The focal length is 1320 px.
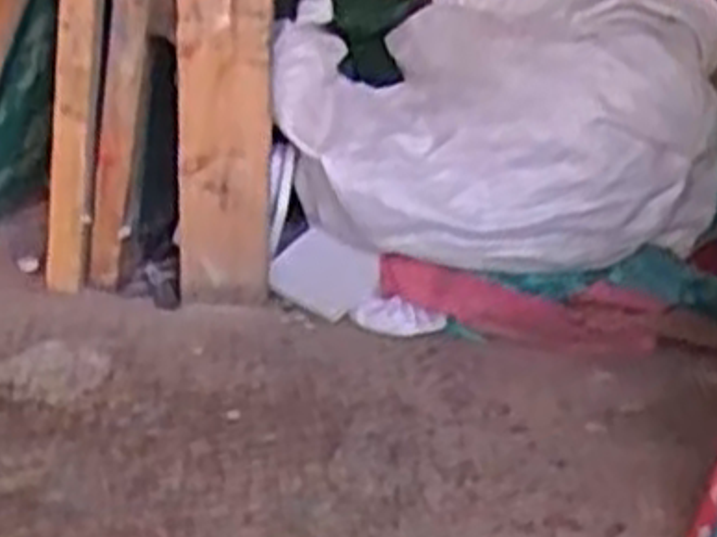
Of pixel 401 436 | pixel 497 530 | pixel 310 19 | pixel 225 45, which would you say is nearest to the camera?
pixel 497 530

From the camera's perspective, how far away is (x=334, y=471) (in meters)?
1.201

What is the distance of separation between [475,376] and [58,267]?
0.514 metres

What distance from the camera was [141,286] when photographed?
154.9 centimetres

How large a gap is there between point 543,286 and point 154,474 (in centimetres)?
52.2

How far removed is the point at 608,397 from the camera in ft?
4.553

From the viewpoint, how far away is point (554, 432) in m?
1.287

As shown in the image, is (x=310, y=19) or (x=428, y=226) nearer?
(x=428, y=226)

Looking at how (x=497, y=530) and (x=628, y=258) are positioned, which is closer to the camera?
(x=497, y=530)

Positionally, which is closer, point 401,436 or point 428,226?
point 401,436

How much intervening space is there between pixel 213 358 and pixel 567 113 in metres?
0.450

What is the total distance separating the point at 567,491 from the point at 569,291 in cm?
34.3

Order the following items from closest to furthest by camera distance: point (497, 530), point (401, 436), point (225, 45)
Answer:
point (497, 530), point (401, 436), point (225, 45)

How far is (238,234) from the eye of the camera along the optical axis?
1.494 meters

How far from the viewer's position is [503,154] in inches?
56.51

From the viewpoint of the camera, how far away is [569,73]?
55.83 inches

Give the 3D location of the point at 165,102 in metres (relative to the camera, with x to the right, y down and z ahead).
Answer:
(-0.203, -0.174, 1.438)

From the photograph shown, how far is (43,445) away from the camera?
1.238m

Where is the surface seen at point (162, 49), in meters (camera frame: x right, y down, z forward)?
(-0.195, -0.218, 1.364)

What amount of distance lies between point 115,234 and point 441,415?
1.516ft

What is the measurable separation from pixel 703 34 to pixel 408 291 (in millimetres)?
438

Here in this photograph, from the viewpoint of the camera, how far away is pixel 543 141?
1.409 m

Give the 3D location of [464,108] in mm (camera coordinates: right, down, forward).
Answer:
(118, -176, 1474)
